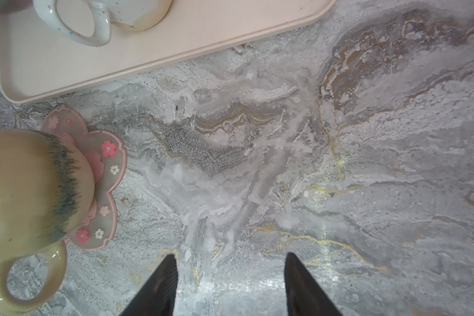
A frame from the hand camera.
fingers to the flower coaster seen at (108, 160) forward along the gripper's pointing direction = 0.131 metres
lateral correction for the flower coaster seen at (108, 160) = left
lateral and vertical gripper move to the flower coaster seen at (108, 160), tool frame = left 0.128 metres; down 0.022 metres
